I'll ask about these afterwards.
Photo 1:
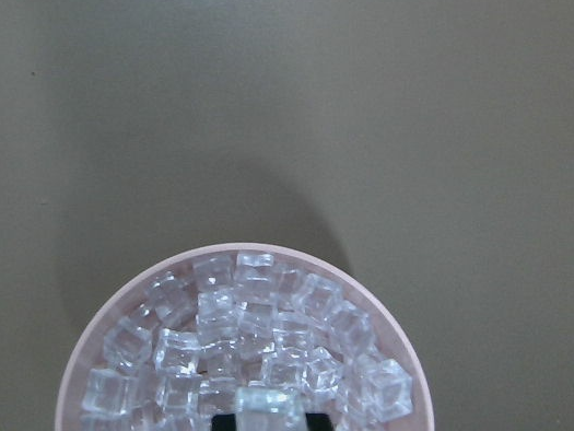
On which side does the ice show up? left
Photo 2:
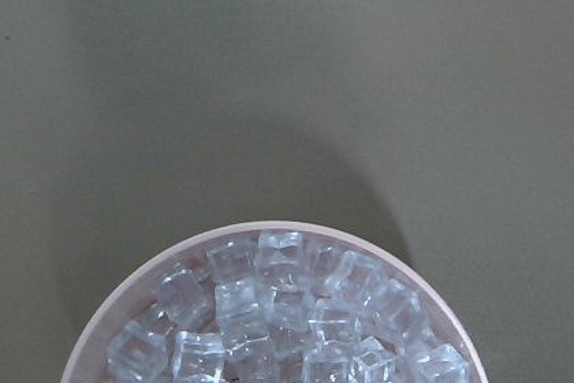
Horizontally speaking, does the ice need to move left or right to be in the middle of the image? right
